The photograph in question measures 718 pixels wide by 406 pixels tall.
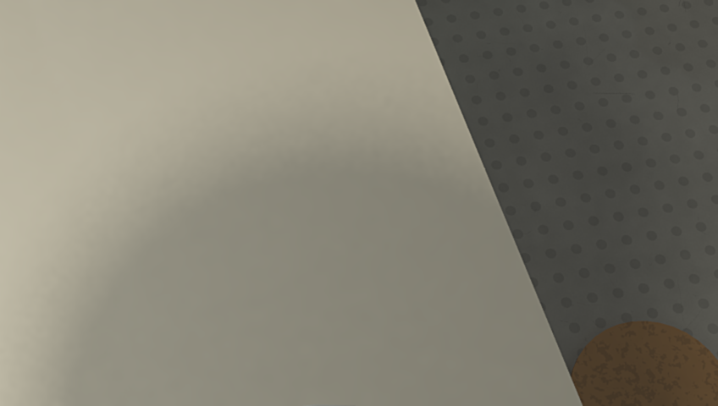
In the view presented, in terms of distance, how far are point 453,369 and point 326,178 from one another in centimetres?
5.1

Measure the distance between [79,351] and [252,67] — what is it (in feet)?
0.25

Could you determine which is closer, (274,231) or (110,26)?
(274,231)

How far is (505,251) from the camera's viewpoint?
0.830 feet

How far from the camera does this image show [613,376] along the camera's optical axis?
0.68 m

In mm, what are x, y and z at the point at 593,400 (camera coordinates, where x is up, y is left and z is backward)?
(-114, -135, -676)

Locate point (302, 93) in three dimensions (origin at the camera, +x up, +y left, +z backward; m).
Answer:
(0.025, 0.013, -0.268)

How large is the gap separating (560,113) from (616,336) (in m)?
0.16

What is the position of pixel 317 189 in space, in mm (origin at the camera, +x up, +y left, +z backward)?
(3, 9, -257)

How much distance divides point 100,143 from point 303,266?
0.05 metres

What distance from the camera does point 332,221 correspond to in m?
0.25

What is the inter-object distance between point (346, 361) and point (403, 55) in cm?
7.7

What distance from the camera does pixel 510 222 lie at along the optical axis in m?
0.73

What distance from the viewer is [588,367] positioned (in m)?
0.69

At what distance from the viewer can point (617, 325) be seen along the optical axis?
699 mm

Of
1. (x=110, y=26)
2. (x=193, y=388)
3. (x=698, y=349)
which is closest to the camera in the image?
(x=193, y=388)

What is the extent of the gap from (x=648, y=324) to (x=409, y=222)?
1.572 ft

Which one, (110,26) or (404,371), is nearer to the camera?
(404,371)

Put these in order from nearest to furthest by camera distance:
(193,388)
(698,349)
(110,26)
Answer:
1. (193,388)
2. (110,26)
3. (698,349)

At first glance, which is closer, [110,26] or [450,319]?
[450,319]

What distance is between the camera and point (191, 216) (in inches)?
9.93

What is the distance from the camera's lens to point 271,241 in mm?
251

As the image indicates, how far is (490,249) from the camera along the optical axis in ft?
0.83
